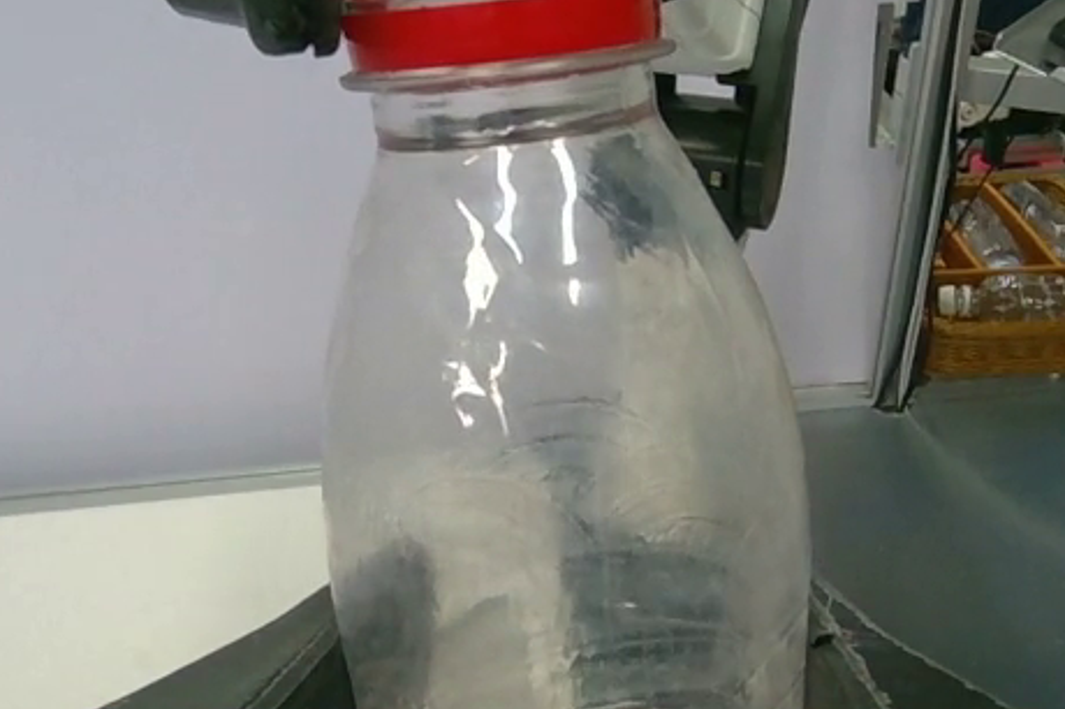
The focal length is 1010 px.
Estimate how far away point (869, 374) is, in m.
0.991
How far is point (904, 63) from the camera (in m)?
0.804
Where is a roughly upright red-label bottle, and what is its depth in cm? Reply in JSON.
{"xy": [568, 585], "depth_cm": 9.5}
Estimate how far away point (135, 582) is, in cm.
80.7
